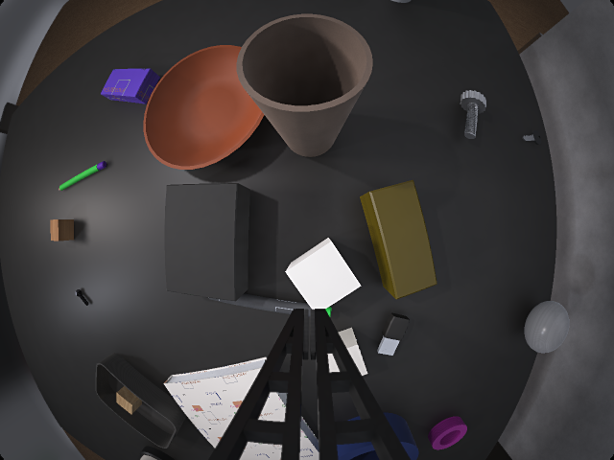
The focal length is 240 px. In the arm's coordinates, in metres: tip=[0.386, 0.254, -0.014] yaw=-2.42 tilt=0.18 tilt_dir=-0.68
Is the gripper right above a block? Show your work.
Block: pixel (322, 275)
Going straight down, the gripper lands at: (312, 274)
Gap right in the image ≈ 0.008 m
Gap up in the image ≈ 0.000 m
Image right, in the arm's axes = (cos(yaw), sin(yaw)) = (cos(-2.42), sin(-2.42)) = (-0.751, -0.661)
Image up, in the arm's axes = (-sin(yaw), cos(yaw)) = (0.661, -0.751)
Move = gap right × image right + gap up × image up = 0.008 × (-0.751, -0.661) + 0.000 × (0.661, -0.751) = (-0.006, -0.005) m
Target = tip + move = (0.386, 0.254) + (-0.006, -0.005) = (0.380, 0.249) m
Length of the move = √((-0.006)² + (-0.005)²) = 0.008 m
Lined up (within 0.02 m)? 0.008 < 0.02, so yes
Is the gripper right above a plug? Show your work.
Plug: pixel (392, 333)
Going straight down, the gripper lands at: (312, 274)
Gap right in the image ≈ 0.073 m
Gap up in the image ≈ -0.064 m
Image right, in the arm's axes = (cos(yaw), sin(yaw)) = (cos(-2.42), sin(-2.42)) = (-0.751, -0.661)
Image up, in the arm's axes = (-sin(yaw), cos(yaw)) = (0.661, -0.751)
Move = gap right × image right + gap up × image up = 0.073 × (-0.751, -0.661) + (-0.064) × (0.661, -0.751) = (-0.097, 0.000) m
Target = tip + move = (0.386, 0.254) + (-0.097, 0.000) = (0.289, 0.254) m
Length of the move = √((-0.097)² + 0.000²) = 0.097 m
Lined up (within 0.02 m)? 0.097 ≥ 0.02, so no
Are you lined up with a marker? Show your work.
Marker: pixel (270, 304)
Going straight down, the gripper lands at: (312, 274)
Gap right in the image ≈ -0.036 m
Gap up in the image ≈ -0.033 m
Image right, in the arm's axes = (cos(yaw), sin(yaw)) = (cos(-2.42), sin(-2.42)) = (-0.751, -0.661)
Image up, in the arm's axes = (-sin(yaw), cos(yaw)) = (0.661, -0.751)
Move = gap right × image right + gap up × image up = -0.036 × (-0.751, -0.661) + (-0.033) × (0.661, -0.751) = (0.005, 0.049) m
Target = tip + move = (0.386, 0.254) + (0.005, 0.049) = (0.391, 0.303) m
Length of the move = √(0.005² + 0.049²) = 0.049 m
Lined up (within 0.02 m)? 0.049 ≥ 0.02, so no
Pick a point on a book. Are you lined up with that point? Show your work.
Book: pixel (222, 402)
Going straight down, the gripper lands at: (312, 274)
Gap right in the image ≈ -0.095 m
Gap up in the image ≈ -0.150 m
Image right, in the arm's axes = (cos(yaw), sin(yaw)) = (cos(-2.42), sin(-2.42)) = (-0.751, -0.661)
Image up, in the arm's axes = (-sin(yaw), cos(yaw)) = (0.661, -0.751)
Move = gap right × image right + gap up × image up = -0.095 × (-0.751, -0.661) + (-0.150) × (0.661, -0.751) = (-0.028, 0.175) m
Target = tip + move = (0.386, 0.254) + (-0.028, 0.175) = (0.358, 0.429) m
Length of the move = √((-0.028)² + 0.175²) = 0.177 m
Lined up (within 0.02 m)? 0.177 ≥ 0.02, so no
